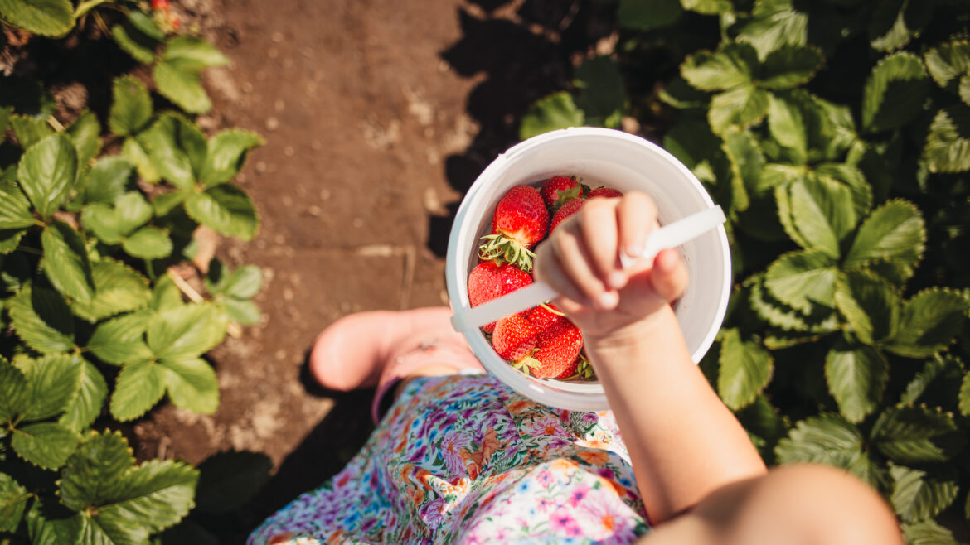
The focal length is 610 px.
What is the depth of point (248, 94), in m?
0.59
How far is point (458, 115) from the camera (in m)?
0.61
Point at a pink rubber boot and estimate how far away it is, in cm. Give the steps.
Pixel: (387, 349)
Edge pixels: (309, 363), (463, 338)
Size in pixels = √((463 − 309)² + (363 − 338)²) = 156 px
Actual size ≈ 14.0 cm
Distance = focal length × actual size ÷ size in pixels = 610 × 14.0 ÷ 156 = 54.7 cm
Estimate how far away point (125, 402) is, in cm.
43.0
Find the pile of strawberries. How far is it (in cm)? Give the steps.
Pixel: (513, 272)
Edge pixels: (529, 185), (532, 375)
Size in pixels = √((532 − 529)² + (375 − 185)²) = 190 px
Actual size ≈ 10.3 cm
Distance = focal length × actual size ÷ size in pixels = 610 × 10.3 ÷ 190 = 33.1 cm
